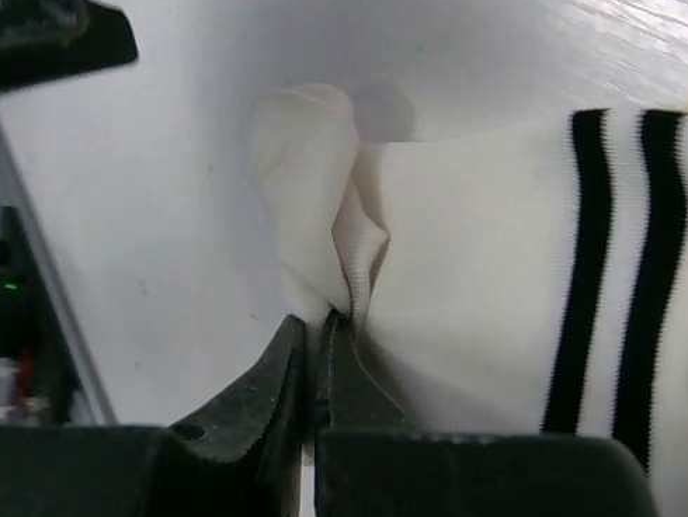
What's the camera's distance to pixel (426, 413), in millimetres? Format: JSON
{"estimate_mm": 134}
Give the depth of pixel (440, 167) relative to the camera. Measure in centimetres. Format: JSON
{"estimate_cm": 12.8}
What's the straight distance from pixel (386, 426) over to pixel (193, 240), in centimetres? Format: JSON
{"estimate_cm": 16.4}
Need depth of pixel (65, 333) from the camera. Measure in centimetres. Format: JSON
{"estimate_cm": 35.0}
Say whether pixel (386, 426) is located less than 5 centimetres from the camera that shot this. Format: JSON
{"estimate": false}
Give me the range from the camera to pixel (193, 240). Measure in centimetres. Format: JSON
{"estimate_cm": 22.4}
